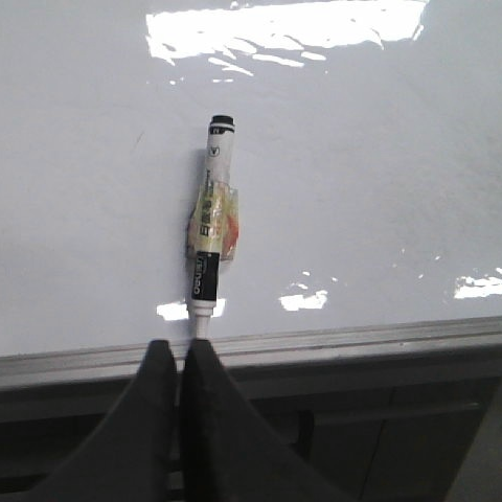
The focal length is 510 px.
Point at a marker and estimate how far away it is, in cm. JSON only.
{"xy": [213, 196], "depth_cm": 29.0}
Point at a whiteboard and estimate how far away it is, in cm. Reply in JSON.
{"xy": [25, 135], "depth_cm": 31.2}
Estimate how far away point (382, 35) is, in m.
0.343
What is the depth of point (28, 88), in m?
0.316
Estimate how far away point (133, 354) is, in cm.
30.0
